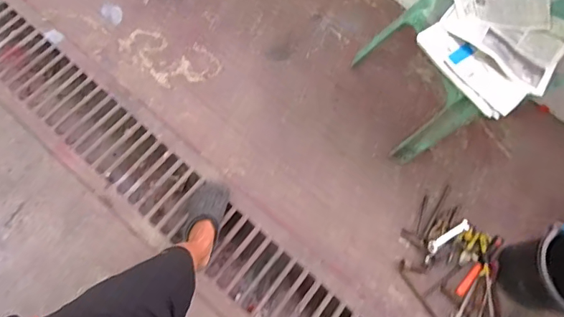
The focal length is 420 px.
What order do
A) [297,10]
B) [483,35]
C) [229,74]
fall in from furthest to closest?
[297,10], [229,74], [483,35]

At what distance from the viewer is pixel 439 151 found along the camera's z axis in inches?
64.69

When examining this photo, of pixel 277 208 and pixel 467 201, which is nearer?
pixel 277 208

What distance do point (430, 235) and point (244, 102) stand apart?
77.3 centimetres

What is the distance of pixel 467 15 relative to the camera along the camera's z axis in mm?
1302

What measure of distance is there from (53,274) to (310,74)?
1.14 m

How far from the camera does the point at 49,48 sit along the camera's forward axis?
142.5 centimetres

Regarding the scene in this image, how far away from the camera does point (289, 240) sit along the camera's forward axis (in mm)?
1425

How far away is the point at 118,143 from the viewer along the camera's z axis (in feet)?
4.65

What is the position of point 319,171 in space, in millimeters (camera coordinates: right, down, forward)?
(119, 39, 1475)

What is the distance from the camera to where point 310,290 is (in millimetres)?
1404

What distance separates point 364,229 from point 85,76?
112.0 centimetres

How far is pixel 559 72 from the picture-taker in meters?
1.36

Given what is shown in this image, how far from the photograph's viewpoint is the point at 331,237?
1.43 metres

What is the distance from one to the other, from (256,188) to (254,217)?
0.329 feet

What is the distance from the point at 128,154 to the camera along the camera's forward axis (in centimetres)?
141.6

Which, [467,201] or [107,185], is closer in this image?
[107,185]

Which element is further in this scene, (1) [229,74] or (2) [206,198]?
(1) [229,74]

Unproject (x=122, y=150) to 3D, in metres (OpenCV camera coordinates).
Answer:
(-0.565, -0.028, 1.417)

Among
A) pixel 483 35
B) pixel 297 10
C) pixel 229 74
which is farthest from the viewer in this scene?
pixel 297 10

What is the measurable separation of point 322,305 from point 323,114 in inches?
25.55

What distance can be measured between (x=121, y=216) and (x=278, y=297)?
569 millimetres

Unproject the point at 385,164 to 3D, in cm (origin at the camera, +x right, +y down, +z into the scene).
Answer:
(35.5, 1.6, 156.9)
